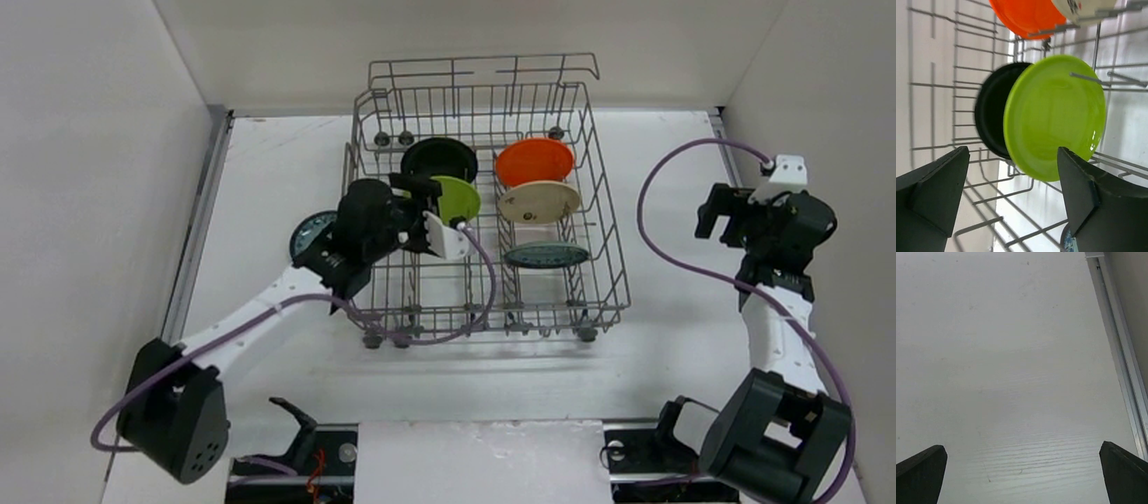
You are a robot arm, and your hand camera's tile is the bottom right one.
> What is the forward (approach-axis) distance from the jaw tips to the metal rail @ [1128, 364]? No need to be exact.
21 cm
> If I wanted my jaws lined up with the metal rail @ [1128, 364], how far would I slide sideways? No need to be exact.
Right 14 cm
